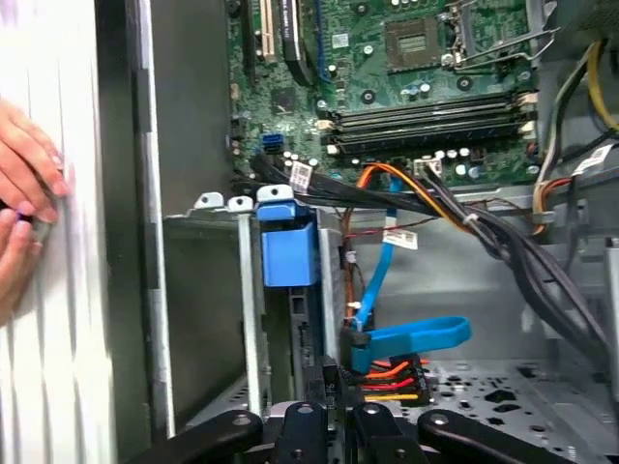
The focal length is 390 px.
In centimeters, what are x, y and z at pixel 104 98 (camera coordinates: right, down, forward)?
(-9.9, -6.8, 18.5)

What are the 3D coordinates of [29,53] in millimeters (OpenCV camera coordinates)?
(-303, -201, 413)

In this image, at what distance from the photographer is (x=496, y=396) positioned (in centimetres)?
26.2

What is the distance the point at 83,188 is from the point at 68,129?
67 mm

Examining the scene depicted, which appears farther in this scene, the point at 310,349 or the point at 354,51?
the point at 354,51

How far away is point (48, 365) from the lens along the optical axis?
39.9 cm

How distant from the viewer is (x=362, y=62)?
1.044ft

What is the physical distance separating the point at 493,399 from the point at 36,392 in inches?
17.39

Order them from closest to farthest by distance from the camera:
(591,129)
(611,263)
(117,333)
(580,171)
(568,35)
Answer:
1. (611,263)
2. (117,333)
3. (580,171)
4. (568,35)
5. (591,129)

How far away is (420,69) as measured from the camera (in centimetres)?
30.6

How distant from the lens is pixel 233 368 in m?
0.304

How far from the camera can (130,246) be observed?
181mm

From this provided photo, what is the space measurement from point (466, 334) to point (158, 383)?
0.490ft

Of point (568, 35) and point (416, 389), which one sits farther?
point (568, 35)

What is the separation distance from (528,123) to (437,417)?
242 mm

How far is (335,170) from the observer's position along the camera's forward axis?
0.320 meters

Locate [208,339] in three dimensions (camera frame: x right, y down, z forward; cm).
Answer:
(-6.9, 7.1, 26.5)

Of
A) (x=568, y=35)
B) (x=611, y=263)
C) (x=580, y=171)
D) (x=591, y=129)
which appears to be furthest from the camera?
(x=591, y=129)

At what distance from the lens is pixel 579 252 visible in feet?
0.760

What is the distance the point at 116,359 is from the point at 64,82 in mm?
357

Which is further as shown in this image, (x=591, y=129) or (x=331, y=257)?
(x=591, y=129)

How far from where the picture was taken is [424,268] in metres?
0.323

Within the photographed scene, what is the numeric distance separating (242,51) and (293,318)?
0.844 ft
